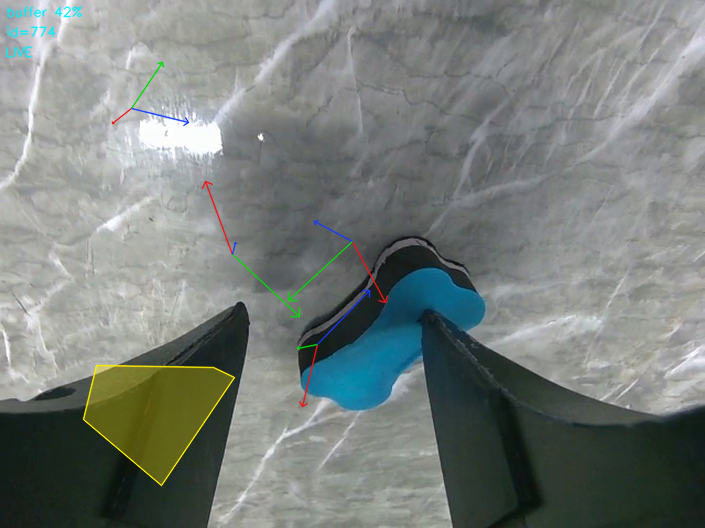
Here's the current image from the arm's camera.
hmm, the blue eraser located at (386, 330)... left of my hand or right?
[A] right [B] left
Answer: A
